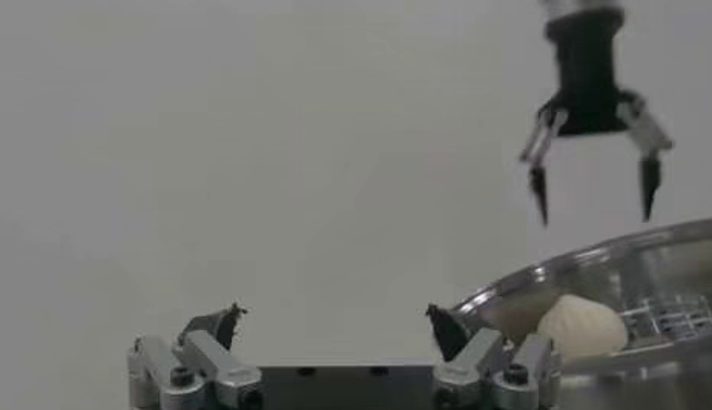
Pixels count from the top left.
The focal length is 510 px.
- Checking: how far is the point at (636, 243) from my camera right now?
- It's about 51.6 cm away.
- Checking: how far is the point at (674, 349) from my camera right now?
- It's about 27.9 cm away.
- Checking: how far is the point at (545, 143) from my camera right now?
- It's about 47.6 cm away.
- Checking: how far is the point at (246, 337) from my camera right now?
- It's about 60.1 cm away.
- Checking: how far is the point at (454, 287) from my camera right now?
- It's about 66.3 cm away.
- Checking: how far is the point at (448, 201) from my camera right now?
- It's about 66.0 cm away.
